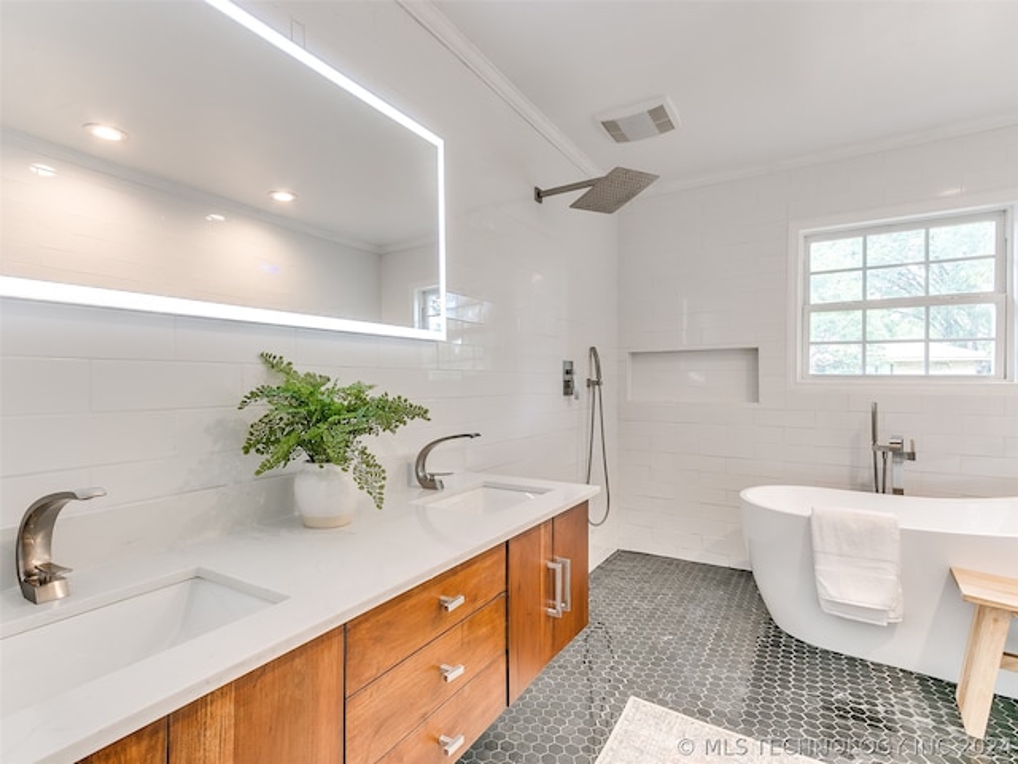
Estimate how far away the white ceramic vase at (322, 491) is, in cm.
132.6
